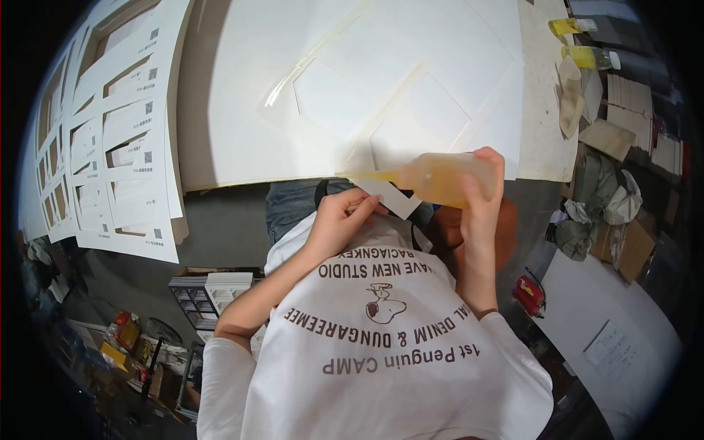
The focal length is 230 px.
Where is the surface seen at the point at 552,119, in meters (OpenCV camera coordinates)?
(0.401, -0.213, 0.308)

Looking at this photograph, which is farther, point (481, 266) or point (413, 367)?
point (481, 266)

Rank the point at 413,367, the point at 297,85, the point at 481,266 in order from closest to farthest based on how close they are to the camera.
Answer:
the point at 413,367, the point at 297,85, the point at 481,266

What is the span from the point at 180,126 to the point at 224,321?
0.297m

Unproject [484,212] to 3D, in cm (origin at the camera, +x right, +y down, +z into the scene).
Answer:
(14.4, -0.9, 23.5)

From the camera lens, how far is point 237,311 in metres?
0.286

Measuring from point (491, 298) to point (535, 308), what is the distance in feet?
7.297

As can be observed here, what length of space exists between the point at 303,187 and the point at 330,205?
11.2 cm

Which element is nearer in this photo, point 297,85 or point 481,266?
point 297,85

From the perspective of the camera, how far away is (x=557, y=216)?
154.8 centimetres

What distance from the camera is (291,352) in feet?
0.575

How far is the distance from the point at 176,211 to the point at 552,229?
100.14 inches

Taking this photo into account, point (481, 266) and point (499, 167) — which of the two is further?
point (481, 266)

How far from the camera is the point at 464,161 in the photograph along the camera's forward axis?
0.741 feet

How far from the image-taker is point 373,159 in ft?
0.919

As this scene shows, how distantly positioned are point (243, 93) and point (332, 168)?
0.152 meters

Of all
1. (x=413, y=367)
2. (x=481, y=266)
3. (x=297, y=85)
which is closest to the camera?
(x=413, y=367)

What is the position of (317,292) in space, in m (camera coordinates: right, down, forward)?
(-0.048, 0.078, 0.234)

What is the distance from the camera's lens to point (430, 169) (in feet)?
0.750

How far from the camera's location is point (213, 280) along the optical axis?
37.57 inches

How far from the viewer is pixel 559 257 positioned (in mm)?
1511

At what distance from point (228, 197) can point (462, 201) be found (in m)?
1.037

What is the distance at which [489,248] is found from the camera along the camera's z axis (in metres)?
0.268
